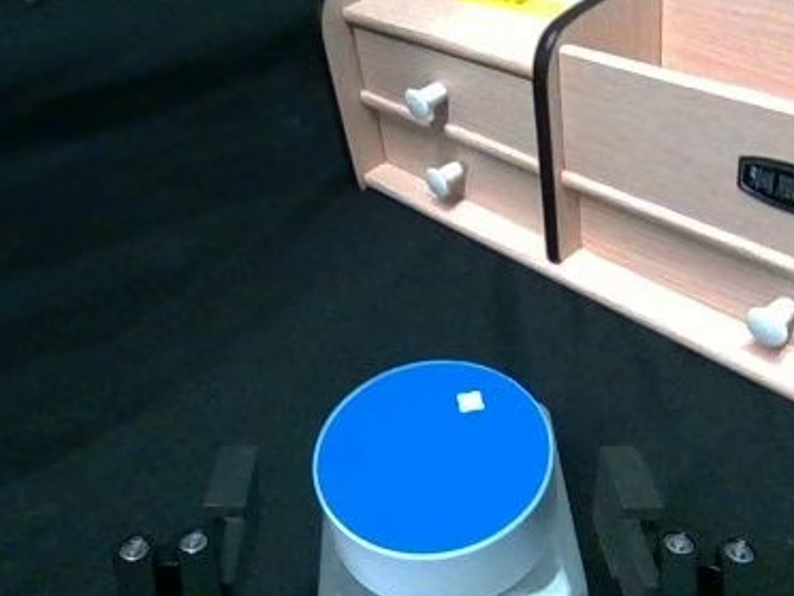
> Tell me if the blue lid is wider than 3 in. (yes/no)
No
